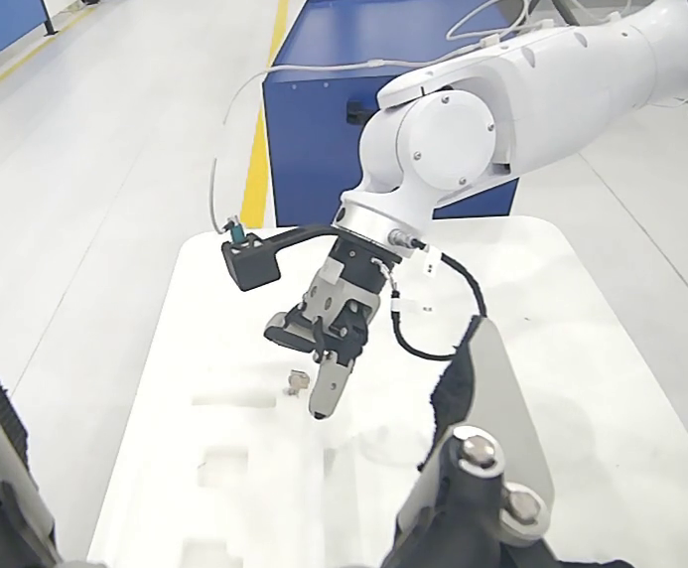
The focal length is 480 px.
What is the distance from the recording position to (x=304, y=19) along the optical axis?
1066mm

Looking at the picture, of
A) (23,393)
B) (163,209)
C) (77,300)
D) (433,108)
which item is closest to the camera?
(433,108)

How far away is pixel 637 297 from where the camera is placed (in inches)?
63.79

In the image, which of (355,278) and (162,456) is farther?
(162,456)

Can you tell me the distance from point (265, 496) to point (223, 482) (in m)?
0.04

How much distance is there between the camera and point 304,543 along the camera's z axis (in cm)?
40.8

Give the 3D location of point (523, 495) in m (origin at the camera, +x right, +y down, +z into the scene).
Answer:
(0.031, 0.037, 0.091)

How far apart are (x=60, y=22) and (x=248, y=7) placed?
7.412 feet

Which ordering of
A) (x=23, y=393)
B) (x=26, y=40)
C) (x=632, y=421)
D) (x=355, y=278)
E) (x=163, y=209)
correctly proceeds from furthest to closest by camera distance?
(x=26, y=40), (x=163, y=209), (x=23, y=393), (x=632, y=421), (x=355, y=278)

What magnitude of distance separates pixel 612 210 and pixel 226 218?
1.41 meters

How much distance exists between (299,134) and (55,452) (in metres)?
1.02

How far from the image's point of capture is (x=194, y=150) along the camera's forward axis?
2.31 metres

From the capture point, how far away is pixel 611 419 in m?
0.57

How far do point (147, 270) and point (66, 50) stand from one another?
341.4cm

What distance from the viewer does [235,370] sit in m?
0.56

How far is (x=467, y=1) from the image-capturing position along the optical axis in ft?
3.61

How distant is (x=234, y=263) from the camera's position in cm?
35.8

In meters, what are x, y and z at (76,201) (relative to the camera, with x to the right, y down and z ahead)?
(-1.215, -0.392, 1.991)

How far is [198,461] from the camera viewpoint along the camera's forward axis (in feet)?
1.53

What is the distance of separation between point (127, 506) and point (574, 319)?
0.58 meters

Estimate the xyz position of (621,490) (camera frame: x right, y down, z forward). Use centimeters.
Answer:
(26.0, 19.5, 50.6)

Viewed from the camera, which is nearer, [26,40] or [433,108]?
[433,108]

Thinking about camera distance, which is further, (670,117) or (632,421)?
(670,117)
